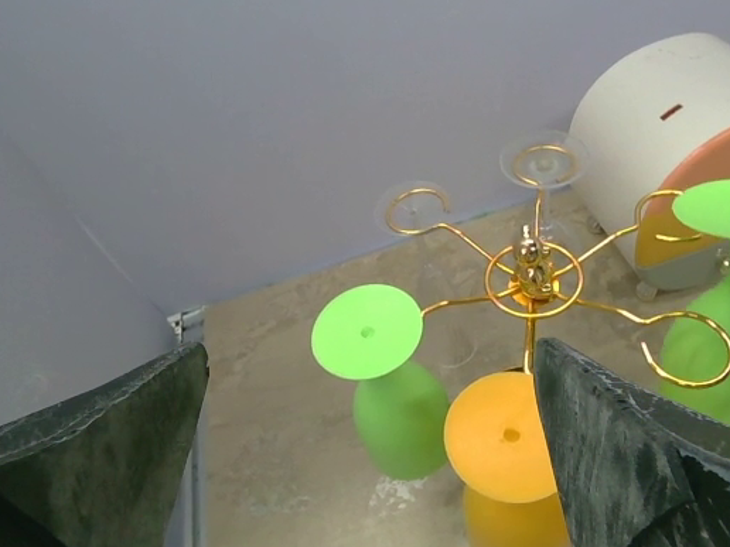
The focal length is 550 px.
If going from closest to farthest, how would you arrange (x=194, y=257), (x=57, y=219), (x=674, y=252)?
(x=674, y=252)
(x=57, y=219)
(x=194, y=257)

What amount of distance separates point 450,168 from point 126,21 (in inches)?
16.87

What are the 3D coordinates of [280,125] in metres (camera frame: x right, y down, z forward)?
(-0.101, -0.179, 0.665)

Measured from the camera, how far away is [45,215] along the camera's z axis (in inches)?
24.75

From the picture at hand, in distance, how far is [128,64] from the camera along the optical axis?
578 mm

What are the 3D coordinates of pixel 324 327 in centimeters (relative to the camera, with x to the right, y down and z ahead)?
(-2.7, 3.6, 37.7)

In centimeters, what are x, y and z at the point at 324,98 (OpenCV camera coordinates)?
(-4.7, -20.8, 65.1)

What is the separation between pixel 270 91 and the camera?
632 mm

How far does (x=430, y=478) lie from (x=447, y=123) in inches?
17.14

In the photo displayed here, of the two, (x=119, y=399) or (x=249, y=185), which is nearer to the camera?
(x=119, y=399)

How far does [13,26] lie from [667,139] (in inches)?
24.94

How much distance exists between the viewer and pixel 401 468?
0.448 m

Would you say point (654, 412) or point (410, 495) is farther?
point (410, 495)

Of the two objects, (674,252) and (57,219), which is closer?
(674,252)

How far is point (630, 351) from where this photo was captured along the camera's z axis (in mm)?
630

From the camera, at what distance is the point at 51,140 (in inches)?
24.33

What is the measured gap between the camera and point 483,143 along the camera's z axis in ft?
2.442

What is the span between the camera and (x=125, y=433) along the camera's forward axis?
0.105 meters

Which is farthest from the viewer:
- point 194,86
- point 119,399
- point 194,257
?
point 194,257

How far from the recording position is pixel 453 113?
2.302 ft

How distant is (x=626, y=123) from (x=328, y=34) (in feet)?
1.094

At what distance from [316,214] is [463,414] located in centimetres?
50.1

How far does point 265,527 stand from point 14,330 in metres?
0.323
